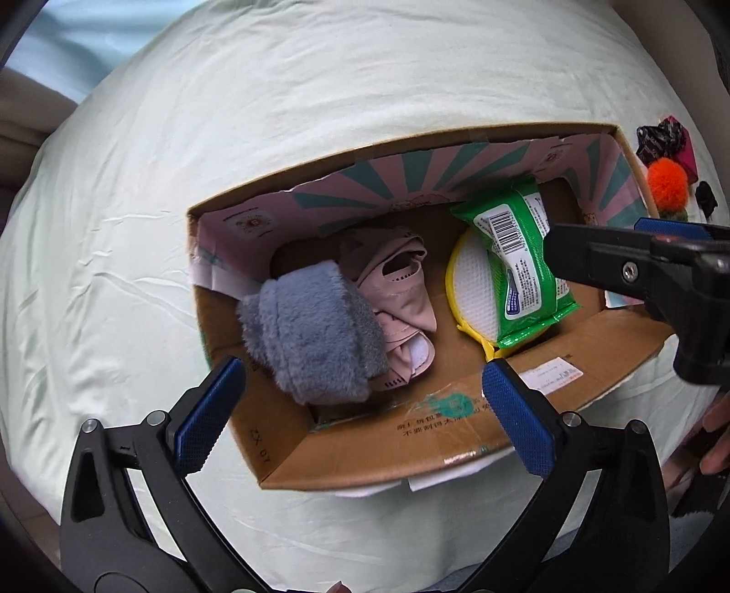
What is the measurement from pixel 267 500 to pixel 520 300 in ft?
0.991

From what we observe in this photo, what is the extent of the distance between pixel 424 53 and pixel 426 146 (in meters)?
0.214

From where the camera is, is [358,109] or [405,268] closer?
[405,268]

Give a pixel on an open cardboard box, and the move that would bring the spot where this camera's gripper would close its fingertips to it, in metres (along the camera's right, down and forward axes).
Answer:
(447, 438), offset (0.046, 0.054, 0.004)

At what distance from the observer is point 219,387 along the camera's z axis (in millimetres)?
89

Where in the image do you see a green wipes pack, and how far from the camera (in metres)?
[525,265], 0.163 metres

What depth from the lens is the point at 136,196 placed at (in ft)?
0.839

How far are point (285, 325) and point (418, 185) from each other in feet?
0.405

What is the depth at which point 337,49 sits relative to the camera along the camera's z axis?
9.77 inches

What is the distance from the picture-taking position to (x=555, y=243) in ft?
0.266

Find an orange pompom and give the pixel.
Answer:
[667, 183]

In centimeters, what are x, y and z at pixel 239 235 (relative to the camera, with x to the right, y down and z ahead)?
(-8.6, -3.1, 17.6)

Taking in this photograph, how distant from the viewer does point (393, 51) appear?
0.794ft

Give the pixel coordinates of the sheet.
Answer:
(320, 91)

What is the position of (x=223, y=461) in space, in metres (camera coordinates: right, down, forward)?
(-0.148, 0.190, 0.219)

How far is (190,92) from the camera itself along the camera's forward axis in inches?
10.38

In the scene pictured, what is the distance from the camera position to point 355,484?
0.119 metres

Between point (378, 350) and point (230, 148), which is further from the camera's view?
point (230, 148)

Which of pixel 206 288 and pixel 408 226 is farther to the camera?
pixel 408 226

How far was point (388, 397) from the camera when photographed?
0.210 m

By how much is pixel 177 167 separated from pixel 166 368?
226mm
